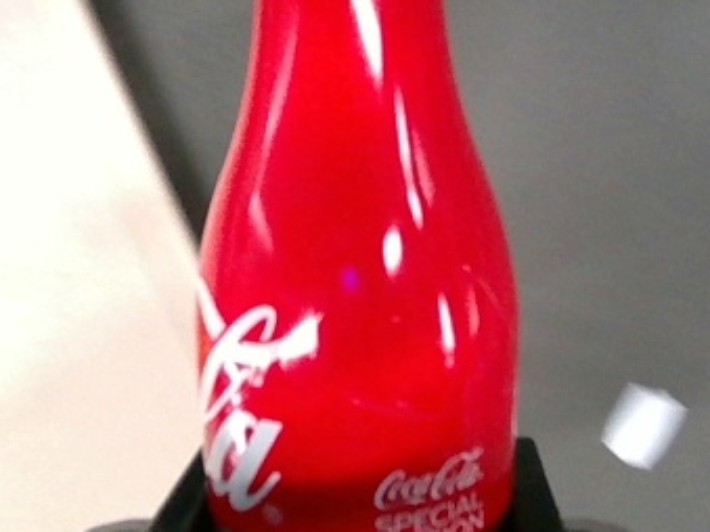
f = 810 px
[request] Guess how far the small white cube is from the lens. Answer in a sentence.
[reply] The small white cube sits about 30.9 centimetres away.
